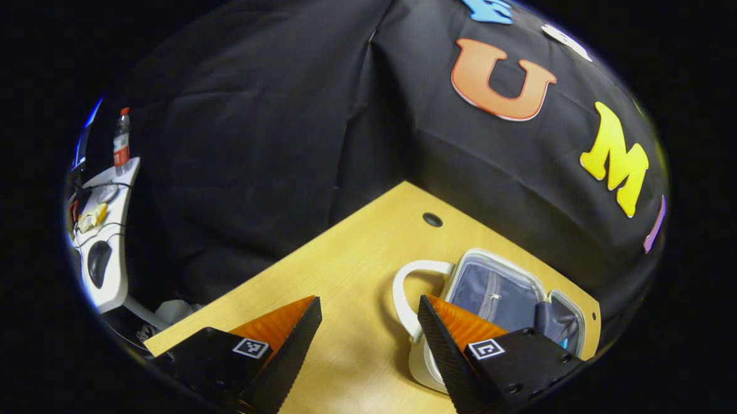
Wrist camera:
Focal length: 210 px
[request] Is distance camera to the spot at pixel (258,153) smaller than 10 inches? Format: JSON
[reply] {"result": false}
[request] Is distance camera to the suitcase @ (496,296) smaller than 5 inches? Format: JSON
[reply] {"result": false}
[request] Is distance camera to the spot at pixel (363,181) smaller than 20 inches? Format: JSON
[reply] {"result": false}
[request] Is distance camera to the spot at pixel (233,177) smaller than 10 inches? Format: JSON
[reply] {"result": false}
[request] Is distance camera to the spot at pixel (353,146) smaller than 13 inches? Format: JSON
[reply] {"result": false}
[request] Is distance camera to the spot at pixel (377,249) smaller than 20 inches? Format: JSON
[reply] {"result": true}
